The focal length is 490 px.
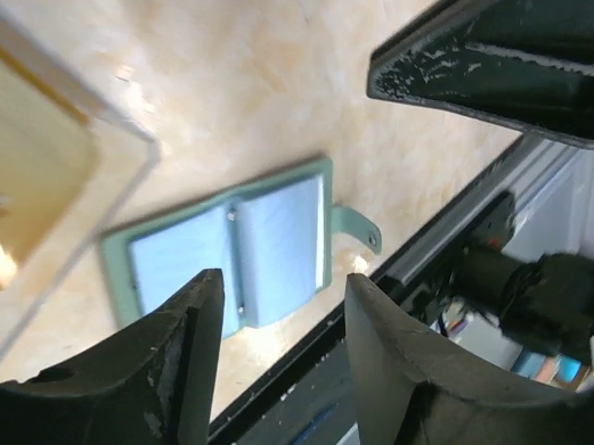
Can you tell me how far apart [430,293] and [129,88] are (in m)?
0.353

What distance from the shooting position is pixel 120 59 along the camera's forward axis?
223 mm

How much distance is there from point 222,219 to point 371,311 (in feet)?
0.619

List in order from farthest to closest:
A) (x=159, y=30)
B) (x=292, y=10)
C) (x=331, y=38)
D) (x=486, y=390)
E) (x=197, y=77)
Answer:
(x=331, y=38)
(x=292, y=10)
(x=197, y=77)
(x=159, y=30)
(x=486, y=390)

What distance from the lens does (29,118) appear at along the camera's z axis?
17.2cm

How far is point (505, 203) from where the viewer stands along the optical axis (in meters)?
0.529

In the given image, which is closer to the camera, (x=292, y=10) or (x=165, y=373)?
(x=165, y=373)

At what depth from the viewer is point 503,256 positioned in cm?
47.5

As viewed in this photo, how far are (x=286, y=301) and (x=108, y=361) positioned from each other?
0.877 ft

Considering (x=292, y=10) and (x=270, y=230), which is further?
(x=270, y=230)

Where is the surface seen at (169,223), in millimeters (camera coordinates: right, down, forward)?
(-70, 1, 267)

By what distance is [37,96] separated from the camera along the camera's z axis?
0.562 feet

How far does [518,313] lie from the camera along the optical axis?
425 mm

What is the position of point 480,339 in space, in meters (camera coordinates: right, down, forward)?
(0.233, 0.150, 0.634)

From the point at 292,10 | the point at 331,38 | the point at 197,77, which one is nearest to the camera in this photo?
the point at 197,77

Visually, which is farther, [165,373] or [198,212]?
[198,212]

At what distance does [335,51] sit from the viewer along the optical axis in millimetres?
309

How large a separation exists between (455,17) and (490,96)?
3.0cm

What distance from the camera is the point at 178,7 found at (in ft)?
0.763

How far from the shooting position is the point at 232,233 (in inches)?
11.63

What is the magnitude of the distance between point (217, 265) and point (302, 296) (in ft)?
0.269

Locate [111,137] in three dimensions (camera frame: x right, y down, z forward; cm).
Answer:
(-8.9, -4.1, 23.3)

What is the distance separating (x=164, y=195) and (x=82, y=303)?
7.1cm
